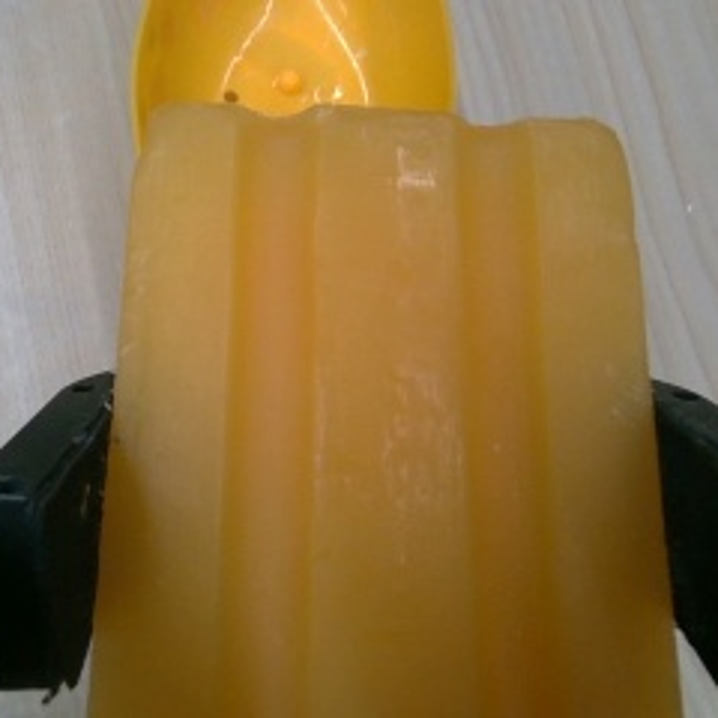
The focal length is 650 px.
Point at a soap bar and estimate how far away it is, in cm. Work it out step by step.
Position in the image: (384, 537)
Endpoints: (118, 411), (650, 411)
Size in the image = 650 - 118 = 532 px
Real size ≈ 6.5 cm
Distance = focal length * real size / size in the image = 650 * 6.5 / 532 = 7.9 cm
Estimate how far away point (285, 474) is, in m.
0.076
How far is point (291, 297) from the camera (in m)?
0.080
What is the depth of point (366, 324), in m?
0.079
